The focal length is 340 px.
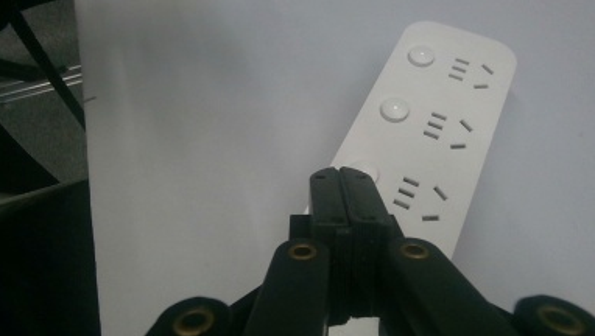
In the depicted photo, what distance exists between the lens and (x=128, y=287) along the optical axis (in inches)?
7.02

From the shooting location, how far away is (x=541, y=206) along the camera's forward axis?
18.6cm

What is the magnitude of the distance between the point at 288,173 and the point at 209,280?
75 millimetres

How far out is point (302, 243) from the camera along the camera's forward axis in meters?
0.071

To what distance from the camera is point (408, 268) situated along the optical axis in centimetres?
6.2

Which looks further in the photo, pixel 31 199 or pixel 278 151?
pixel 31 199

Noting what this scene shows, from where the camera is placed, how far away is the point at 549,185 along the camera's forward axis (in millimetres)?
191

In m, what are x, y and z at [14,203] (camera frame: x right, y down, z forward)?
(-0.225, 0.028, 0.270)

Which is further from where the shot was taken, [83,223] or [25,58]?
[25,58]

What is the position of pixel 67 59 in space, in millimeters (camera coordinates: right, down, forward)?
(-827, -390, 1228)

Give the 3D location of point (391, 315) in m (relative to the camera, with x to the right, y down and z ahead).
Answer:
(0.019, 0.029, 0.066)

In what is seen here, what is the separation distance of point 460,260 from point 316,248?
0.139 meters

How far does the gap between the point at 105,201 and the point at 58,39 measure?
142.1cm

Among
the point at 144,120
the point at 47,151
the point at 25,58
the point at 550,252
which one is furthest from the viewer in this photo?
the point at 25,58

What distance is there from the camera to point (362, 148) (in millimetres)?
174

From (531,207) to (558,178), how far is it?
1.06 inches

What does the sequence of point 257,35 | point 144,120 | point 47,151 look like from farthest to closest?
point 47,151
point 257,35
point 144,120

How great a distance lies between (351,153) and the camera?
0.567ft

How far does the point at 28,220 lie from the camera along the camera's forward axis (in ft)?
0.906

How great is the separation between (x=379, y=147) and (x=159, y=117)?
14.7cm

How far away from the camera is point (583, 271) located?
0.170 meters

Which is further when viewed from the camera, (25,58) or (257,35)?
(25,58)

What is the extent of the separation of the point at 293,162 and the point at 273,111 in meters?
0.041
